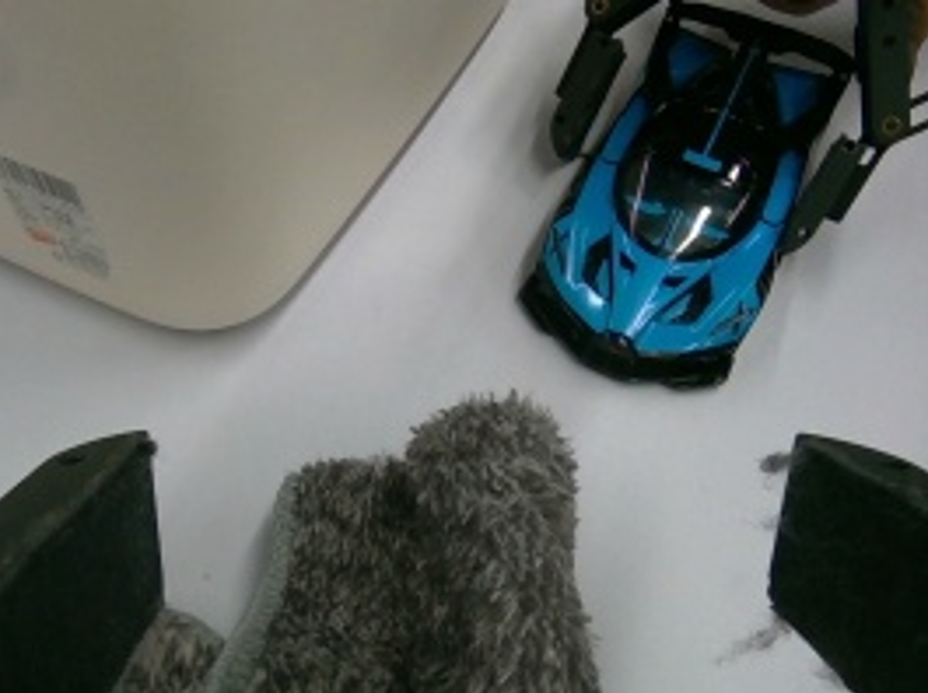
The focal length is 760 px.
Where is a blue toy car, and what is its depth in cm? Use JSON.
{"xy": [649, 285], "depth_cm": 22.3}
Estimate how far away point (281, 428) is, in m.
0.218
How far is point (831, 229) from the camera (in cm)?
26.7
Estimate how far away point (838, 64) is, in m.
0.260
